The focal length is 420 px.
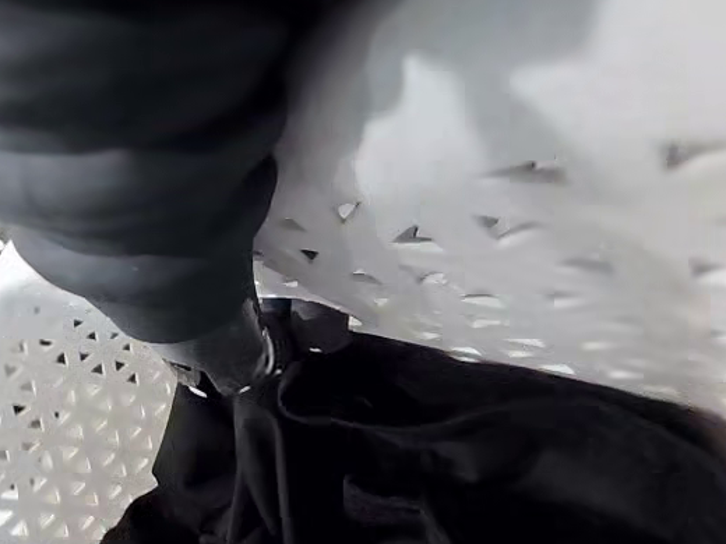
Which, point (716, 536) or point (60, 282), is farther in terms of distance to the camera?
point (716, 536)

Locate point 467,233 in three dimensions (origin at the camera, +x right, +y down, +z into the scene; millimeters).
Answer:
(18, -7, 75)

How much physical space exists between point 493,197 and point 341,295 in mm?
51

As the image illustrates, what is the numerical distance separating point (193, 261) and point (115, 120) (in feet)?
0.082

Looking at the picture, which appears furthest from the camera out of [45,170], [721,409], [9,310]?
[9,310]

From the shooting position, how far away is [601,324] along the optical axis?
94 mm

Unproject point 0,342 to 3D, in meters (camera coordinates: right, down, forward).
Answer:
(-0.157, 0.030, 0.167)

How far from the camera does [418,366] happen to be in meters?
0.149

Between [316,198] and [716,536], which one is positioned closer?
[316,198]

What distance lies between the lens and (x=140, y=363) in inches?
8.32

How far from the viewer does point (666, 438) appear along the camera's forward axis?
137 millimetres

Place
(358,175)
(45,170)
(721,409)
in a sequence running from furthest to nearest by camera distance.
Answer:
(721,409), (358,175), (45,170)

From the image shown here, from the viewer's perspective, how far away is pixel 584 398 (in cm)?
14.6

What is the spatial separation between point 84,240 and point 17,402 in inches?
6.90

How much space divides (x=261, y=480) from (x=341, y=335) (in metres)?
0.060

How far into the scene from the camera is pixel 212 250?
64mm

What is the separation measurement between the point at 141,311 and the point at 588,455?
0.459ft

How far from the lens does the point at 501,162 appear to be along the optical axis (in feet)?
0.195

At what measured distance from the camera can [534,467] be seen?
0.142 metres

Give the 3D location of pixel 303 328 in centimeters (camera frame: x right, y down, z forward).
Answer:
(-1.8, 1.7, 12.5)

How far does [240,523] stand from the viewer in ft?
0.463

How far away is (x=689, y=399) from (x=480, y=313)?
0.242 feet

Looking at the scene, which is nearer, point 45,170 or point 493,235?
point 45,170
